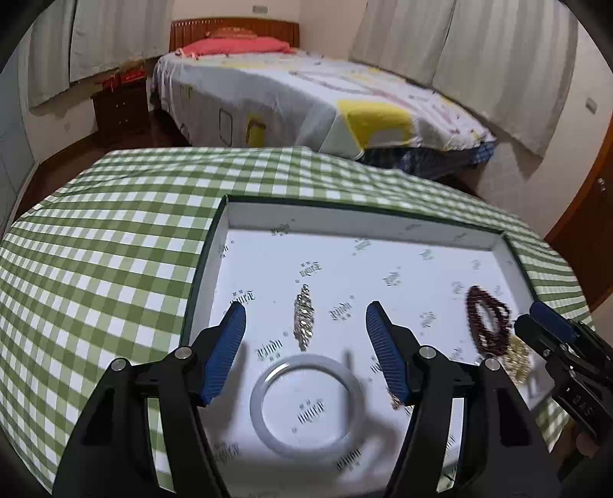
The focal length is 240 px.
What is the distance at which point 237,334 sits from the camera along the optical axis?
10.2 centimetres

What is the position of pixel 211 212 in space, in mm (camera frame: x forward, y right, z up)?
(217, -94, 35)

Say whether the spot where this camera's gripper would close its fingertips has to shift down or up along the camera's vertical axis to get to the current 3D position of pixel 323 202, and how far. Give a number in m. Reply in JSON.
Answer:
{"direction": "up", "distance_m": 0.073}

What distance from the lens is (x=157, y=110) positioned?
151.8 cm

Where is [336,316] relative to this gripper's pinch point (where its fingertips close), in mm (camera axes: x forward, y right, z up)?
(36, 22, -15)

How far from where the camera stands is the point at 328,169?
12.48 inches

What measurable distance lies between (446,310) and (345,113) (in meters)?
0.310

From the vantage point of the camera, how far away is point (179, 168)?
25.0cm

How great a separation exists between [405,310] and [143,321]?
0.204 m

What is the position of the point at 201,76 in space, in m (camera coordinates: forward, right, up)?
(0.646, -0.397, 0.643)

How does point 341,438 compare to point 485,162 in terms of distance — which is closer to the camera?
point 341,438

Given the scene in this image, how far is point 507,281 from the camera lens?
0.213 meters

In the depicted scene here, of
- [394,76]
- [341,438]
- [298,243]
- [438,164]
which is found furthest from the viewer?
[394,76]

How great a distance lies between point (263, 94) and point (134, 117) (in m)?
1.630

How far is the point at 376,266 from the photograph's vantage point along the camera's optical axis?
0.203 metres

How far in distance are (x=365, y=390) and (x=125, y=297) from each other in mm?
190

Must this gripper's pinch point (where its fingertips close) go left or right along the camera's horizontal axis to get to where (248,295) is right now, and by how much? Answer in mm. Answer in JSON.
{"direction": "left", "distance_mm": 42}

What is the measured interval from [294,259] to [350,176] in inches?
7.25

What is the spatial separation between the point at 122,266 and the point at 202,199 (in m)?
0.107

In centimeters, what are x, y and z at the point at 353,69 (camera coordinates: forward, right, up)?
(97.6, 24.4, 94.5)

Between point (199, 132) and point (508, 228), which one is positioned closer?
point (508, 228)

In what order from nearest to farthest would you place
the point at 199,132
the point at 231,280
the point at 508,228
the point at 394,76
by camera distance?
the point at 231,280 → the point at 508,228 → the point at 199,132 → the point at 394,76

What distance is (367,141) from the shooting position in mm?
388

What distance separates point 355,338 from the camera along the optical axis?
15.6cm

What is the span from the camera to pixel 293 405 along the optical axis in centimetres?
12.0

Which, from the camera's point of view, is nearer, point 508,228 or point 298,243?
point 298,243

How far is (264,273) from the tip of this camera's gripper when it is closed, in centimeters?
6.2
